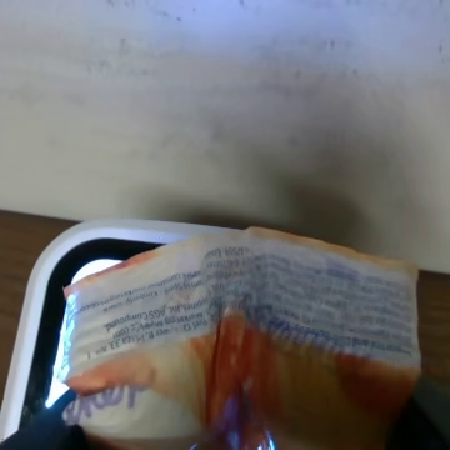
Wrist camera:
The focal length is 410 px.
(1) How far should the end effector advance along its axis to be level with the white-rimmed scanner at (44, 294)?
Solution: Something like 18 mm.
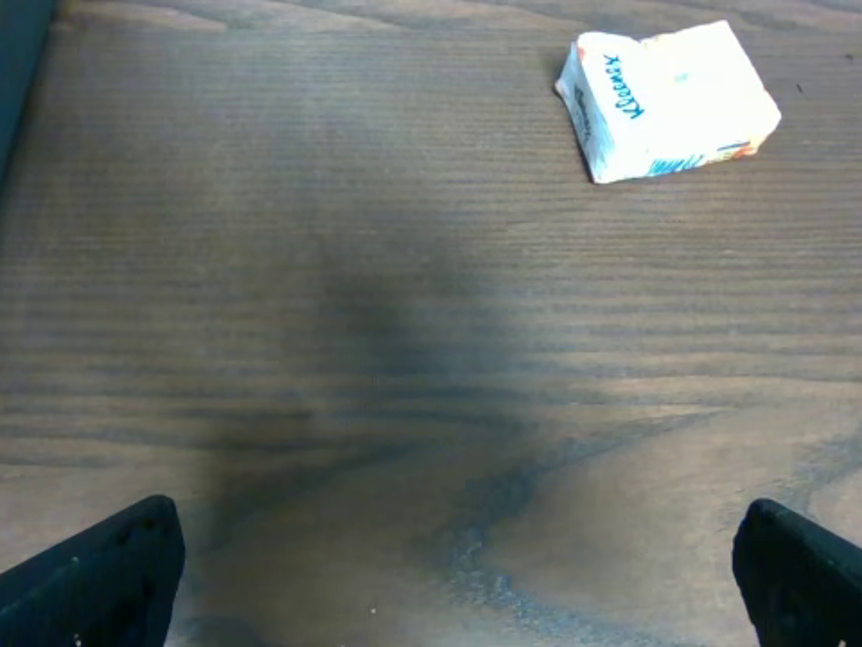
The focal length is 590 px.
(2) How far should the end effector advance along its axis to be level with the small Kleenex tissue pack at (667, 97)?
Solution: Something like 157 mm.
